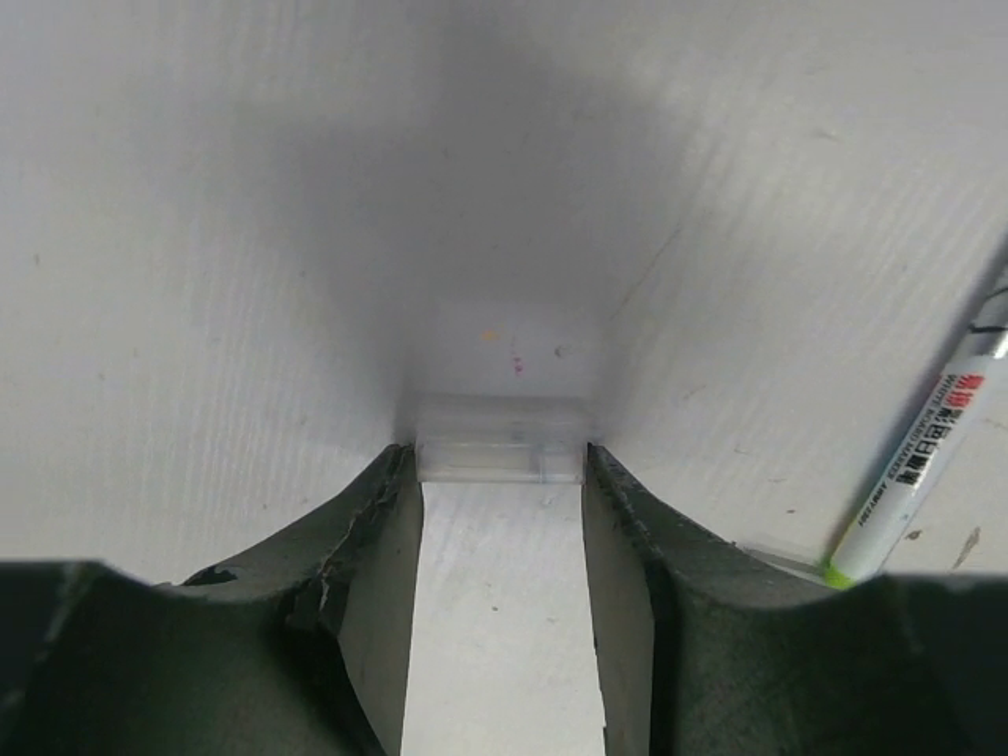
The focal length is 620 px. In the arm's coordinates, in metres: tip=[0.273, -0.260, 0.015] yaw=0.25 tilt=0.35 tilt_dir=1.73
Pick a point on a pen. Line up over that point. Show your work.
Pen: pixel (967, 381)
Going straight down, the gripper lands at: (505, 453)
Gap right in the picture ≈ 0.098 m
Gap up in the picture ≈ 0.027 m
Picture right, in the arm's axes = (cos(yaw), sin(yaw)) = (cos(0.25), sin(0.25)) = (0.969, 0.247)
Picture up, in the arm's axes = (-sin(yaw), cos(yaw)) = (-0.247, 0.969)
Move = gap right × picture right + gap up × picture up = 0.098 × (0.969, 0.247) + 0.027 × (-0.247, 0.969) = (0.088, 0.050) m
Target = tip + move = (0.273, -0.260) + (0.088, 0.050) = (0.361, -0.210) m
Length of the move = √(0.088² + 0.050²) = 0.101 m
Lined up already (within 0.02 m)? 0.101 ≥ 0.02, so no
